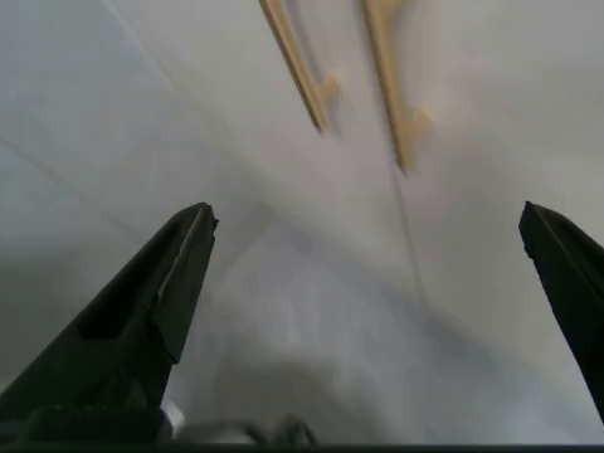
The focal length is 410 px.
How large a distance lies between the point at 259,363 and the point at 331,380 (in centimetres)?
15.1

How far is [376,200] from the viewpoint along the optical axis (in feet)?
1.53

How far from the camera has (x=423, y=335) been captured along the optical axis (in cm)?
73.8

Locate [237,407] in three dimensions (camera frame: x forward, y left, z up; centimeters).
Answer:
(79.3, 12.1, -34.3)

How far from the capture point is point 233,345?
856mm

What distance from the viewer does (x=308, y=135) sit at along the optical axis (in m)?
0.45

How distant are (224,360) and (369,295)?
320mm

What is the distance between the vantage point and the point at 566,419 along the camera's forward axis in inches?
23.71

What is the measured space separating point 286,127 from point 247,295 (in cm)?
50.9

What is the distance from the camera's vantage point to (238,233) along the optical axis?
36.69 inches

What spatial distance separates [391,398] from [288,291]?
297 millimetres

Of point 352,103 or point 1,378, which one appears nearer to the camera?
point 352,103

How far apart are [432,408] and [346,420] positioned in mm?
151

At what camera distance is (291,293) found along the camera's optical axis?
870mm

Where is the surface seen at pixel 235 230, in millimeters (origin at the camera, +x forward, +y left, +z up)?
(924, 143, -10)

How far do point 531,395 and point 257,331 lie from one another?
0.52 meters

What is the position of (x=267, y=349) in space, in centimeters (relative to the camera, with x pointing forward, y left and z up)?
(83.1, 6.7, -24.5)

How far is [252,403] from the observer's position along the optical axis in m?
0.79

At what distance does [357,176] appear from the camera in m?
0.45

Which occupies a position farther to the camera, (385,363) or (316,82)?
(385,363)

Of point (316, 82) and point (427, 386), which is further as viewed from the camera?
point (427, 386)
